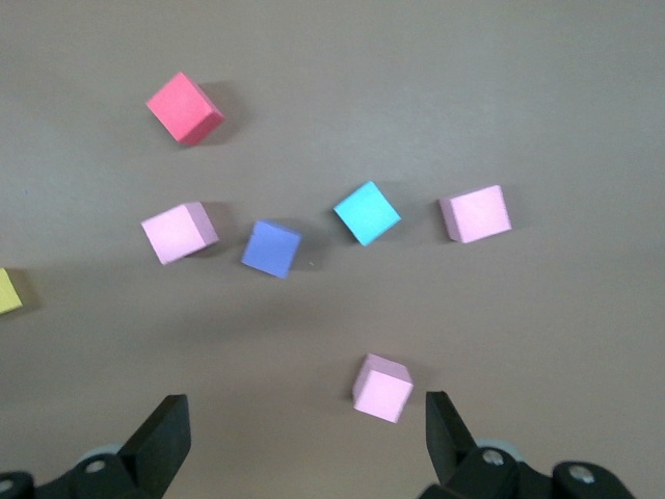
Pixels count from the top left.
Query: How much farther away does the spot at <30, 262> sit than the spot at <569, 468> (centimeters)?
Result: Looks like 47.9cm.
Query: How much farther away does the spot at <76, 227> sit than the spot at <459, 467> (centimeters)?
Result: Looks like 46.5cm.
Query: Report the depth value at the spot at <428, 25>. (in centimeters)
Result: Approximately 52.6cm.
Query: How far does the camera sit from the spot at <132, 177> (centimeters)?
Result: Depth: 55.9cm.
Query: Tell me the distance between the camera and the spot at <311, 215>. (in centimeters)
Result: Its depth is about 56.4cm.
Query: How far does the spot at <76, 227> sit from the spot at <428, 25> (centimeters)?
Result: My estimate is 56.0cm.
